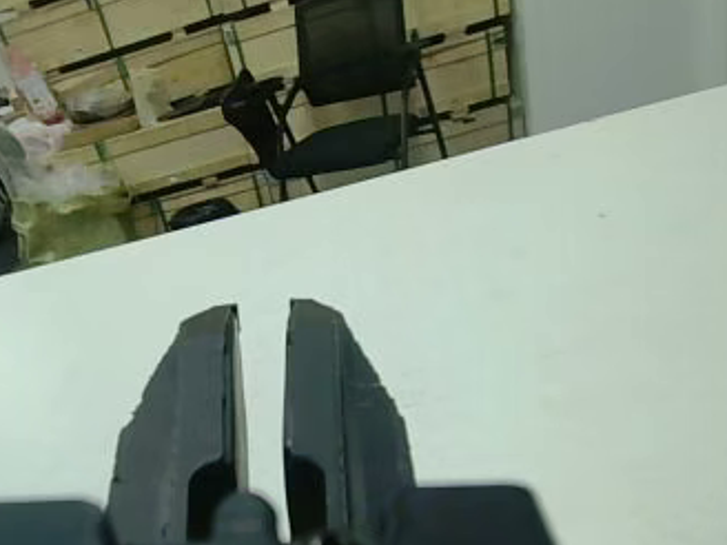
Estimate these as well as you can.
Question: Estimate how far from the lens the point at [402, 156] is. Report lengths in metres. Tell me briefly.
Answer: Around 2.249 metres.

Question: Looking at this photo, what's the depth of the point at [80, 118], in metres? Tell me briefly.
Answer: Somewhere near 3.047 metres.

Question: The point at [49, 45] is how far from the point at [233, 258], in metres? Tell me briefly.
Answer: Around 2.968 metres, point to point.

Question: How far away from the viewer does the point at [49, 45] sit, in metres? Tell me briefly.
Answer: Somewhere near 3.007 metres.

